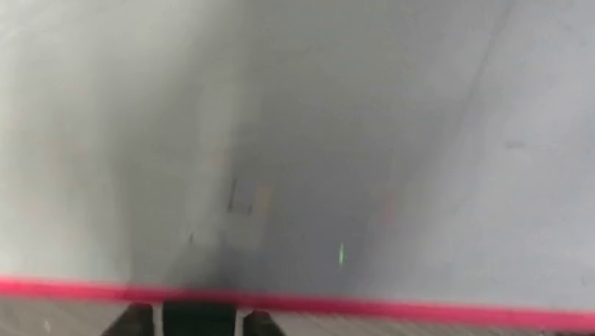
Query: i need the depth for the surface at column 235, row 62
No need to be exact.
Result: Roughly 5 inches.
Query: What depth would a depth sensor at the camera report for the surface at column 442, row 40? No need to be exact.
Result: Roughly 5 inches.
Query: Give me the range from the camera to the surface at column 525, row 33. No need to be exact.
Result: Roughly 5 inches.
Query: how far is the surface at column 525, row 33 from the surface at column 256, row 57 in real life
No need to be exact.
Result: Roughly 2 inches.
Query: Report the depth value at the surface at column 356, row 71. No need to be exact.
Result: Roughly 5 inches.
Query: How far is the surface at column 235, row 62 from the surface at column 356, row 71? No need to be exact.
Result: Roughly 1 inch.
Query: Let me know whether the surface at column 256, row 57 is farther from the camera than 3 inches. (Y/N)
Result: Y.
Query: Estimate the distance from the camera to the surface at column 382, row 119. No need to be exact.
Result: Roughly 5 inches.
